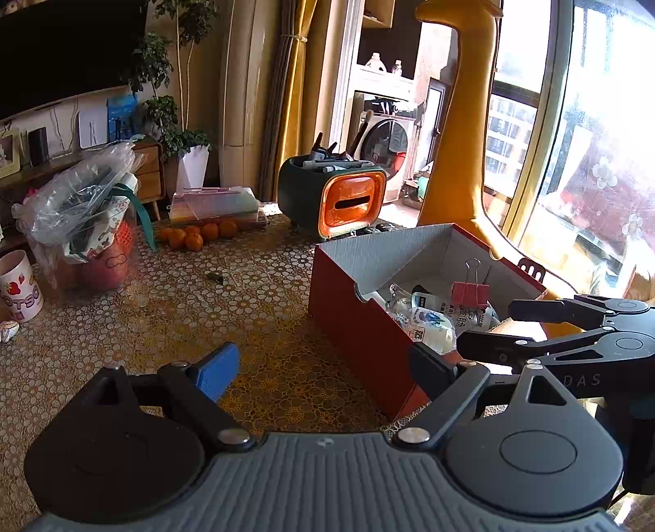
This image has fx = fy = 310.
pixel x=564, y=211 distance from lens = 146 centimeters
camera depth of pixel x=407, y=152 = 221 centimeters
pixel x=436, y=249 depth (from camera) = 52 centimeters
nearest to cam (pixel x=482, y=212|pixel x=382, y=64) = pixel x=482, y=212
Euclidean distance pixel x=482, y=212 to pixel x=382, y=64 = 176 centimeters
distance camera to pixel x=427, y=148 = 253 centimeters
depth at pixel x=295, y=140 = 167 centimeters
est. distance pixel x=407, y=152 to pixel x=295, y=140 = 99 centimeters
